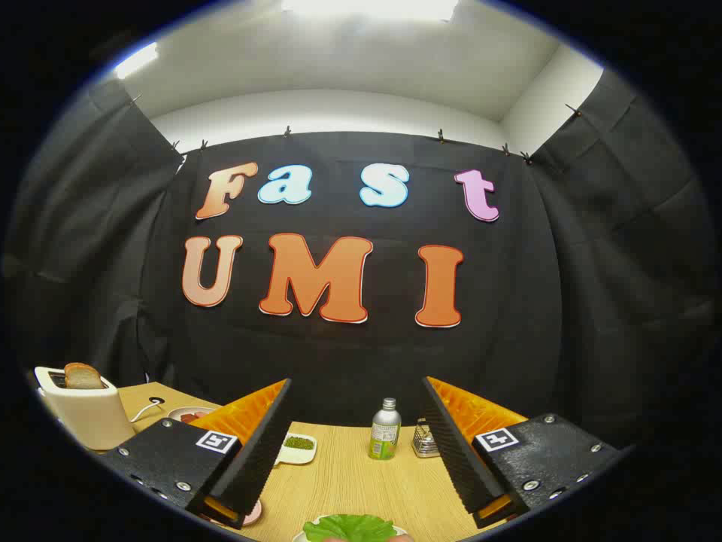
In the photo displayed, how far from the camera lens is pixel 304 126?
54.97 inches

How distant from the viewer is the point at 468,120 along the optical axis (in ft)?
5.100

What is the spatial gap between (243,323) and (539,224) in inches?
54.07

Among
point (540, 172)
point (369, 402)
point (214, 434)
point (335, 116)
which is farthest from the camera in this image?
point (335, 116)

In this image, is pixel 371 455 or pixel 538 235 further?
pixel 538 235

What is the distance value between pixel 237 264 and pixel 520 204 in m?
1.321

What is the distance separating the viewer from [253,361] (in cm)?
78.4

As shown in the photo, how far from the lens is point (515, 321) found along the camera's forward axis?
79.4 centimetres

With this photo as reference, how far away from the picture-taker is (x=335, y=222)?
954 millimetres

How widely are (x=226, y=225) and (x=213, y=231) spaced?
7.7 cm

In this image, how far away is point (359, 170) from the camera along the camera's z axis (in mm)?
1066

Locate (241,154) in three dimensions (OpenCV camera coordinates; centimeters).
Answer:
(-69.1, -78.2, 116.5)

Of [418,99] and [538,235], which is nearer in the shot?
[538,235]

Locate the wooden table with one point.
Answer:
(353,482)

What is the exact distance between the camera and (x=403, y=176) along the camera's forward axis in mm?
1049

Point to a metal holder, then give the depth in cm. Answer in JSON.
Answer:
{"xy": [425, 443], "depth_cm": 40.5}

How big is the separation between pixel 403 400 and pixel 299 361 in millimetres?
385

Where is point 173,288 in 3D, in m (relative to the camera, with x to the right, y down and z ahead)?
(-0.871, 0.083, 0.906)

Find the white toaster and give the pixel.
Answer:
(86, 410)

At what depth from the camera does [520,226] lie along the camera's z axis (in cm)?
95.1
